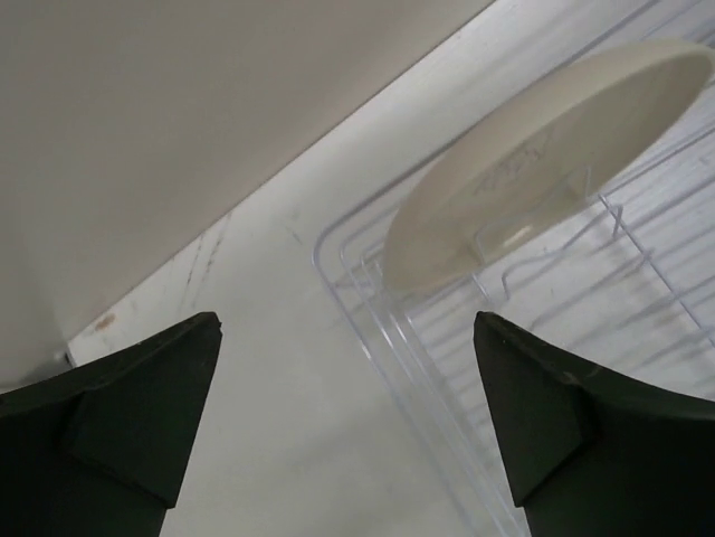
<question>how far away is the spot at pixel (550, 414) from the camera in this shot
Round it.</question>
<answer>The depth of the spot at pixel (550, 414) is 9 centimeters.</answer>
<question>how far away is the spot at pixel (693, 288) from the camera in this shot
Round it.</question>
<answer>The depth of the spot at pixel (693, 288) is 32 centimeters.</answer>
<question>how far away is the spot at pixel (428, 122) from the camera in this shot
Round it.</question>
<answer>The depth of the spot at pixel (428, 122) is 38 centimeters.</answer>
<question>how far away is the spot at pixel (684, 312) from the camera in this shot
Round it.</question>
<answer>The depth of the spot at pixel (684, 312) is 32 centimeters.</answer>
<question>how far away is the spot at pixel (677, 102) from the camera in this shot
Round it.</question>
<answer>The depth of the spot at pixel (677, 102) is 22 centimeters.</answer>
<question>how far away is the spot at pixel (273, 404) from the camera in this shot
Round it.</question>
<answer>The depth of the spot at pixel (273, 404) is 41 centimeters.</answer>
